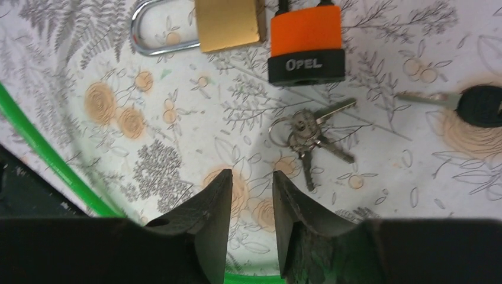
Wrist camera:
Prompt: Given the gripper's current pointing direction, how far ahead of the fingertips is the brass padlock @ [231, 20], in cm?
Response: Around 8.6 centimeters

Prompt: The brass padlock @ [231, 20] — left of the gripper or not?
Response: Yes

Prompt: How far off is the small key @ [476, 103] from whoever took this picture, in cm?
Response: Around 13.6 centimeters

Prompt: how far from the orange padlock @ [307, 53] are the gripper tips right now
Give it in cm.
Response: Around 7.7 centimeters

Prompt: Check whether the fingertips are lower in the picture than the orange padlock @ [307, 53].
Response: Yes

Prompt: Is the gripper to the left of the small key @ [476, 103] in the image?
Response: Yes

